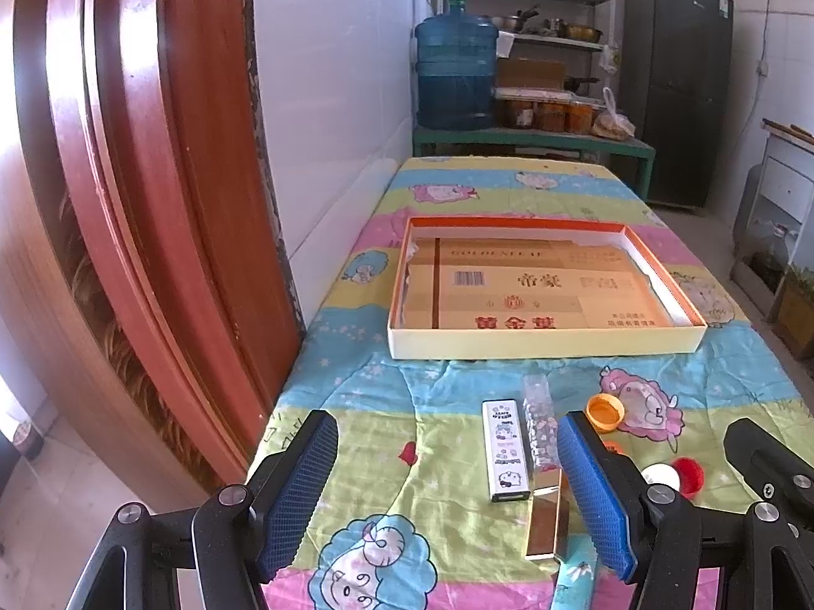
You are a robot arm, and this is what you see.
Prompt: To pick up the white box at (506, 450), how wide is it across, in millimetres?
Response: I'd put it at 27 mm.

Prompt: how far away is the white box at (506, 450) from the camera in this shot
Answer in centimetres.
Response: About 25.1 cm from the camera.

